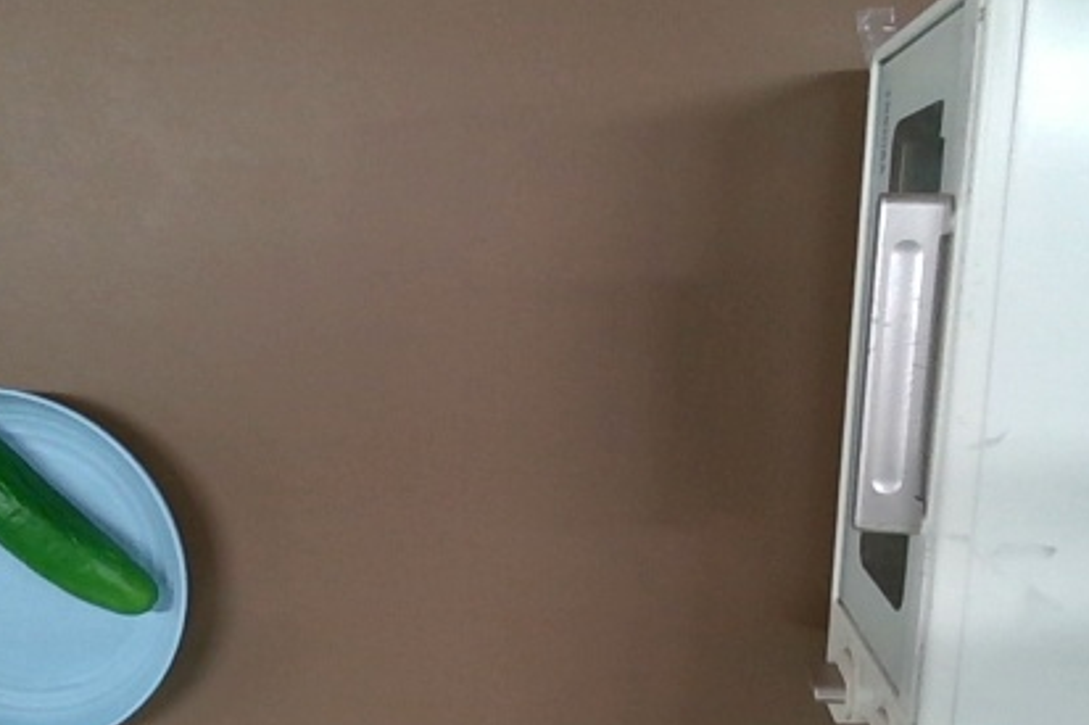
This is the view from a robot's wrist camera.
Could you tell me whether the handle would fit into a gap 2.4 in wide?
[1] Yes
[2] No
1
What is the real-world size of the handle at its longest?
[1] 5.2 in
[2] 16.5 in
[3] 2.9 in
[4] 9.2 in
1
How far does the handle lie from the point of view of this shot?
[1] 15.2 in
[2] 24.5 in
1
